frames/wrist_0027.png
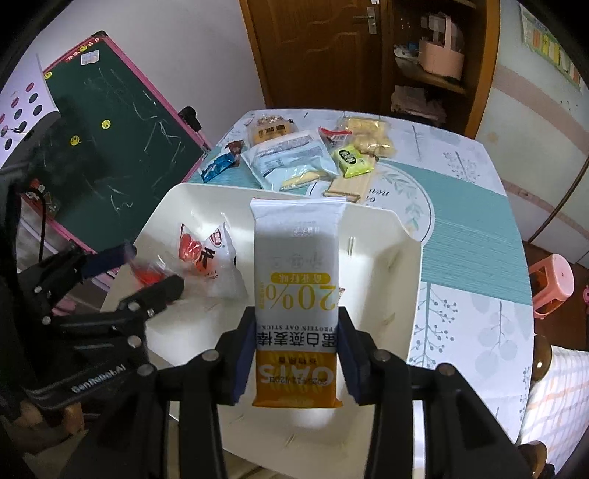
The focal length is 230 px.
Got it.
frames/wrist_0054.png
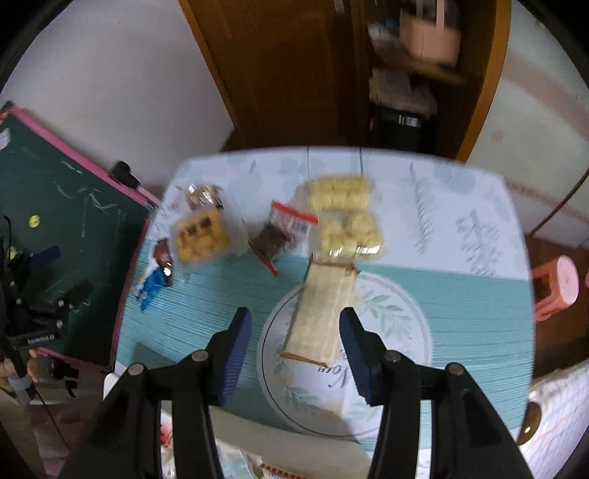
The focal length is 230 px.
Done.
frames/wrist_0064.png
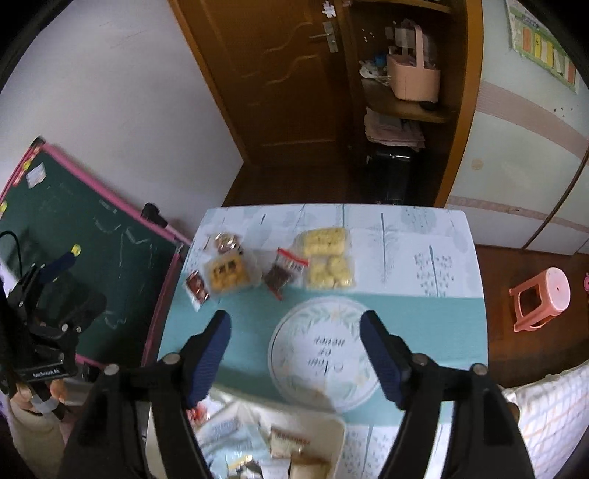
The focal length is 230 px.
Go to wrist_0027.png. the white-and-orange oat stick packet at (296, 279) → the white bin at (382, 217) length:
14.5 centimetres
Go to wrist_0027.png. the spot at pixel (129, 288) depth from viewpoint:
23.2 centimetres
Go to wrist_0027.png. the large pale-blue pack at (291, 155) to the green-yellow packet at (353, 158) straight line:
10.1 centimetres
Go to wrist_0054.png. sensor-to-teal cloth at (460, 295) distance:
22.6 centimetres
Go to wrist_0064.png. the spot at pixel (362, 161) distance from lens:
138.9 centimetres
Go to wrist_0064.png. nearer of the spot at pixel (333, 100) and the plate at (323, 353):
The plate at (323, 353)
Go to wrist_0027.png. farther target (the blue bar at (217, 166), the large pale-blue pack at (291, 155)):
The blue bar
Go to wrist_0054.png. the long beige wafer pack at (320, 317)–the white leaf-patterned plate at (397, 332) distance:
9.3 centimetres
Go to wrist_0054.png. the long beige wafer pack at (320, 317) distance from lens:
23.8 centimetres
